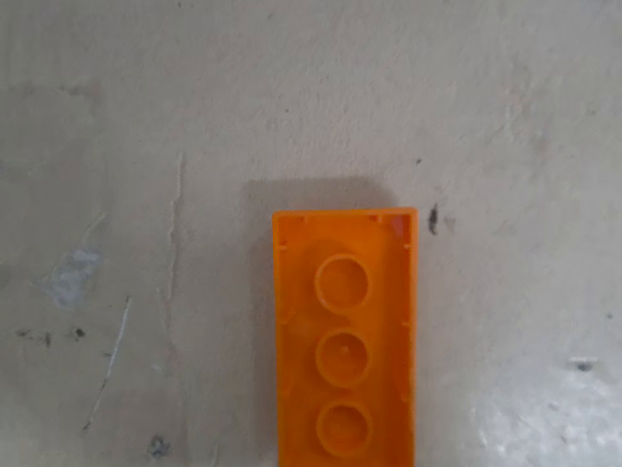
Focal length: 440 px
[request] How far away from the viewer does pixel 470,331 sit? Spell it out.
[reply] One hundred eight millimetres
[request] Depth reading at pixel 518,55? Spell it out.
[reply] One hundred five millimetres
[request] Pixel 281,435 is how far from the camera? Spell it out.
[reply] Ninety-nine millimetres
[request] Distance of the orange lego near 346,355 from the lens? Spell it out.
[reply] Ninety-nine millimetres
[request] please estimate depth for pixel 28,231
Spell it out.
[reply] One hundred nineteen millimetres
[request] How far from the camera would you say pixel 389,125 is? Spell it out.
[reply] One hundred eight millimetres
